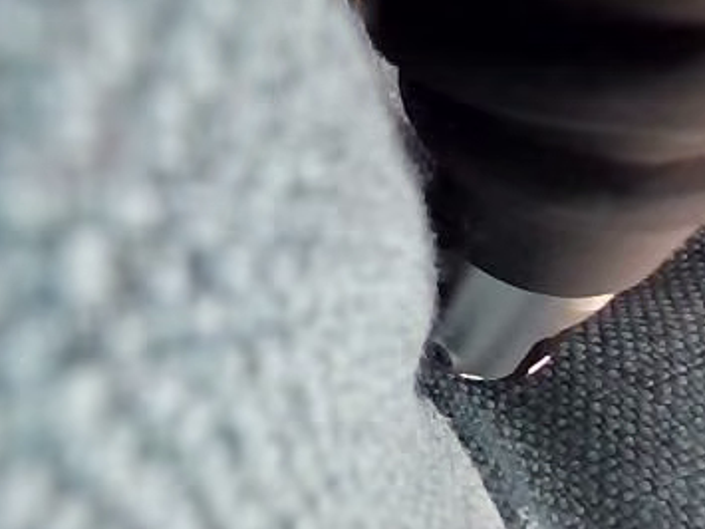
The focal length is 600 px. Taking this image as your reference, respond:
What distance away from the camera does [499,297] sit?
0.085 meters

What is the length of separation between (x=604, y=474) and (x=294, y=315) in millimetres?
60

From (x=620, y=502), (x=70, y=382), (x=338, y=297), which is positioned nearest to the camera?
(x=70, y=382)

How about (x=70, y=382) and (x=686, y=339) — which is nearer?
(x=70, y=382)

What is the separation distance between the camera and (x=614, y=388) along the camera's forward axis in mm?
98

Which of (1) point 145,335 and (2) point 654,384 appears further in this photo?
(2) point 654,384

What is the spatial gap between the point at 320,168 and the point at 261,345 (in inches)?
0.76

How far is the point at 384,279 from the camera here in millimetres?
76

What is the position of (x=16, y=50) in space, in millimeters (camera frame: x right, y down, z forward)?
(-24, -15, 40)

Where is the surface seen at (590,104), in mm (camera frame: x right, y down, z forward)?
(25, -17, 65)

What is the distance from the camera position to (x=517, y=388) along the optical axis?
0.100 m

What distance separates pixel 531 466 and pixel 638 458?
1.5 centimetres

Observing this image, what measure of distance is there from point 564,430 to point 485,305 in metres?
0.026

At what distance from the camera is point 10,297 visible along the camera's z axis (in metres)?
0.043

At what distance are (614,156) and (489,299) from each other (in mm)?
25

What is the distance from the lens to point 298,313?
0.209 feet

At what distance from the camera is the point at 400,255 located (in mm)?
77

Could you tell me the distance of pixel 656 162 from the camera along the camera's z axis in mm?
72

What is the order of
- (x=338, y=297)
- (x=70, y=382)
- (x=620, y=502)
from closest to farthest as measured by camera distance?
(x=70, y=382), (x=338, y=297), (x=620, y=502)

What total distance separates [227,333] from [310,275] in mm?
11

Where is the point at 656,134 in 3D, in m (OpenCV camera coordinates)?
(0.032, -0.014, 0.066)

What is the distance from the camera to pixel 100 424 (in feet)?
0.159

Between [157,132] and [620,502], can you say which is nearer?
[157,132]
